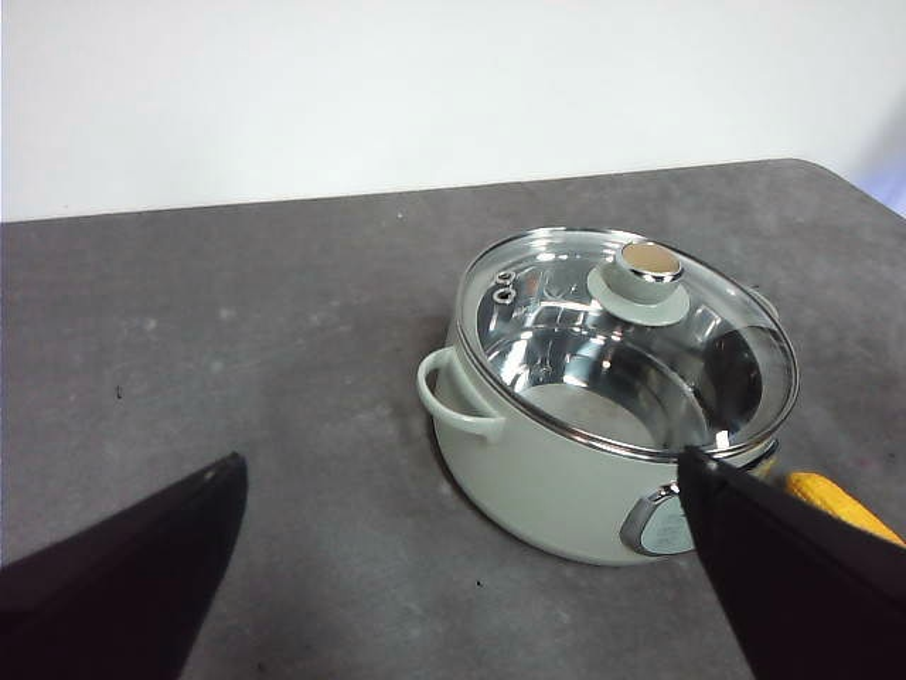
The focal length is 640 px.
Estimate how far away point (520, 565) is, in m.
0.459
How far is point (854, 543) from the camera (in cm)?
7.8
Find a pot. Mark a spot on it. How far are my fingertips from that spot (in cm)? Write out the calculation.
Where the fingertips would meet: pixel (463, 471), depth ~ 13.3 cm
Pot: pixel (565, 476), depth ~ 39.2 cm
Ahead = object depth - fingertip depth = 39.2 - 13.3 = 25.9 cm
Right of the fingertips ~ 6.2 cm
Down from the fingertips ~ 5.6 cm
Straight-line distance = sqrt(ahead**2 + right**2 + down**2) = sqrt(25.9**2 + 6.2**2 + 5.6**2) = 27.2 cm
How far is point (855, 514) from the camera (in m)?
0.490
